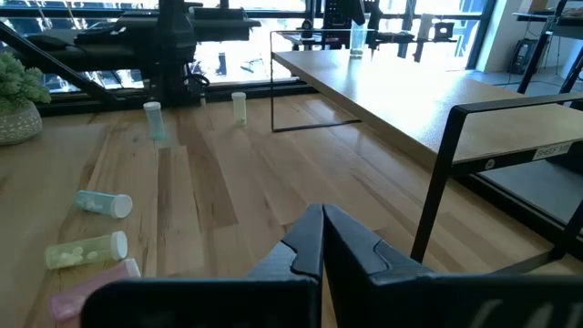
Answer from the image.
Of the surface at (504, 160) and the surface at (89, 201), the surface at (504, 160) is higher.
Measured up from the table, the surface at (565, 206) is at 18 millimetres.
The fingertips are 162 millimetres off the table.
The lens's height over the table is 231 millimetres.
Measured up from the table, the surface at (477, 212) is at 0 millimetres.
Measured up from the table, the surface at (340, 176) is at 0 millimetres.
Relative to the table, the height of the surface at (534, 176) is 19 millimetres.
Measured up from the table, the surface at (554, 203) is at 18 millimetres.
